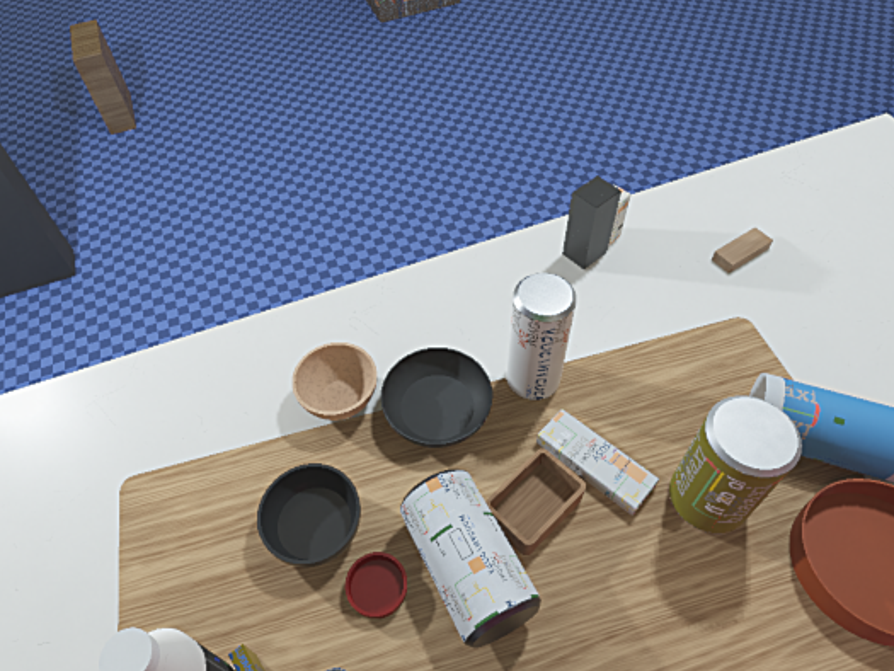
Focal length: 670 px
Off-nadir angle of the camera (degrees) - 36°
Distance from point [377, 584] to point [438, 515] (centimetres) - 8.8 cm
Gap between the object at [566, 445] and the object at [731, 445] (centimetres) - 1.1 cm
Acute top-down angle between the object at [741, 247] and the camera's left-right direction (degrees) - 34°
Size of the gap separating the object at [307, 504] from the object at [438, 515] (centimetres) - 3.4 cm
